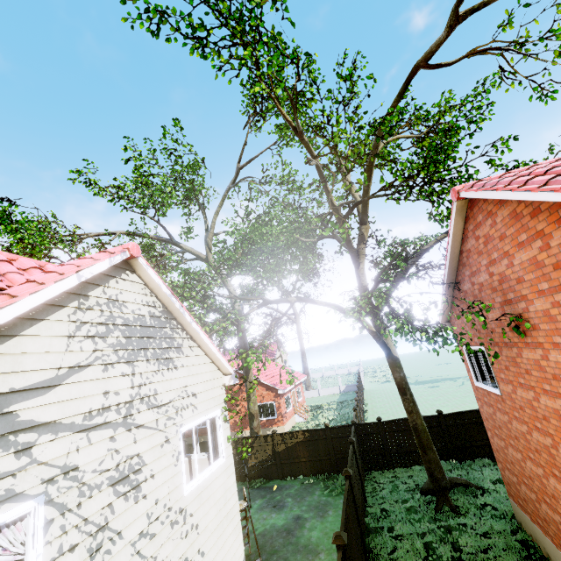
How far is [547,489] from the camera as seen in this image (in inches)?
273

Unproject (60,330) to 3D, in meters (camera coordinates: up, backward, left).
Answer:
(-0.80, -4.53, 3.56)

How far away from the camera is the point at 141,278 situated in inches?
260

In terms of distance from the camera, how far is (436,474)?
11086 millimetres

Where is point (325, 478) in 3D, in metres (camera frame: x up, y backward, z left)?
(-10.44, -14.81, -2.38)

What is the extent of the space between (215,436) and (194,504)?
90.6 inches

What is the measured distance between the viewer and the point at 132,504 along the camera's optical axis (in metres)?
5.03

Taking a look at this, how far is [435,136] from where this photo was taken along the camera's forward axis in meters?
13.1

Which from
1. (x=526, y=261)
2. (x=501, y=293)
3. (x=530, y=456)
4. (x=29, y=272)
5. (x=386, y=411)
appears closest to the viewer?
(x=29, y=272)

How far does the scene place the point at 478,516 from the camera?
32.8 feet

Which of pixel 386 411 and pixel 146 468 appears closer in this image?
pixel 146 468

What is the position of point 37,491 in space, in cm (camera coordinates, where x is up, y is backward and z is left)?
(-282, -376, 326)

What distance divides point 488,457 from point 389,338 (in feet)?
26.6

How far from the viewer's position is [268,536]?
436 inches

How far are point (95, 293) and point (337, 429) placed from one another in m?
14.8

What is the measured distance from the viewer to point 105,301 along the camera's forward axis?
5496 mm

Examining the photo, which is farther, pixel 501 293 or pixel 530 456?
pixel 530 456

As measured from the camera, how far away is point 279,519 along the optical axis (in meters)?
12.1

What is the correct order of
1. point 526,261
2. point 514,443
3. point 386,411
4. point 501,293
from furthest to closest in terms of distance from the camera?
point 386,411
point 514,443
point 501,293
point 526,261

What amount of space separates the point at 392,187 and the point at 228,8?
26.3ft

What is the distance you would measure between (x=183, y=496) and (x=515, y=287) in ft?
28.6

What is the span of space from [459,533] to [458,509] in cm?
121

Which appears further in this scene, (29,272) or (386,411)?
(386,411)
